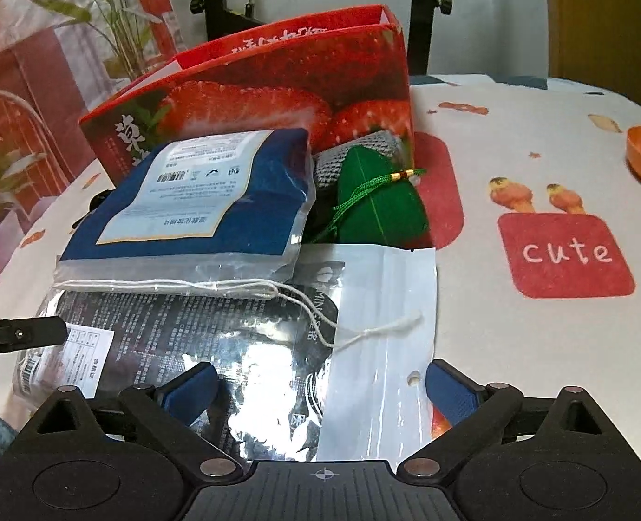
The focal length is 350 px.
the blue pouch at (x=207, y=200) depth (cm)	19
distance from the printed tablecloth at (x=546, y=354) to the flat black-and-silver packet at (x=225, y=331) (cm)	17
the red strawberry box at (x=290, y=85) distance from viewpoint (cm)	23
